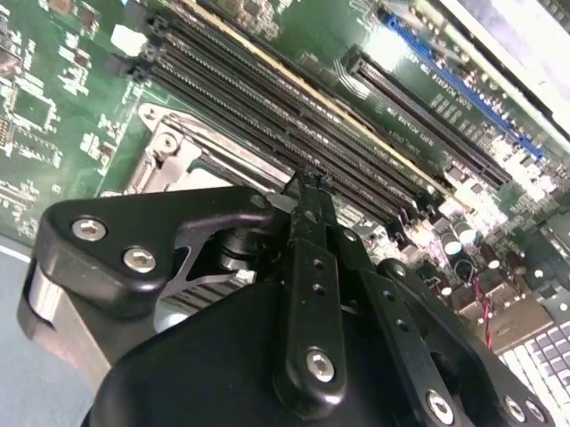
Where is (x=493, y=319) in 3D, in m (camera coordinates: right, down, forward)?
(0.118, 0.061, 0.197)

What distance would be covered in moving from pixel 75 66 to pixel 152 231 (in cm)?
10.9

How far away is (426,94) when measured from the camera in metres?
0.145

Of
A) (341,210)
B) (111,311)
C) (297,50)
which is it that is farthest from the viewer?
(341,210)

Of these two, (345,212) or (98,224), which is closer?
(98,224)

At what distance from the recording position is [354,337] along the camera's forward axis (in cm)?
8.3

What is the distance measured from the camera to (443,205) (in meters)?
0.165

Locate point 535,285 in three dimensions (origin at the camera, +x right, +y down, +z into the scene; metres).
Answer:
(0.134, 0.039, 0.185)

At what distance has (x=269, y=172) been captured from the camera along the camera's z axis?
0.549 feet

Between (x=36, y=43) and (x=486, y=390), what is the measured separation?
19.1cm

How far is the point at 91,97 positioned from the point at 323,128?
0.333 feet

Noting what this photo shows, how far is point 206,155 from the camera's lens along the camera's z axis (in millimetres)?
160

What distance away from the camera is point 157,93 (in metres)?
0.150

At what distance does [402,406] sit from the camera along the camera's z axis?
65mm

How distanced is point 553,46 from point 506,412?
76 mm

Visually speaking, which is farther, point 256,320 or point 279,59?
point 279,59

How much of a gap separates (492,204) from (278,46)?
0.128 metres

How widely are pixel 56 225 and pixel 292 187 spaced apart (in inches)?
3.70

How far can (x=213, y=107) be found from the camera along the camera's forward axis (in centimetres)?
14.9

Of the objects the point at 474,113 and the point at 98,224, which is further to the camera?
the point at 474,113

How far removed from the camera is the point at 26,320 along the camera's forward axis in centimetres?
7.7

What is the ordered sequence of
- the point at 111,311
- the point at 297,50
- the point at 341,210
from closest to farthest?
the point at 111,311, the point at 297,50, the point at 341,210

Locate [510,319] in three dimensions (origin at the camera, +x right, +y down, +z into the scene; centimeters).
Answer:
(12.3, 5.8, 18.8)
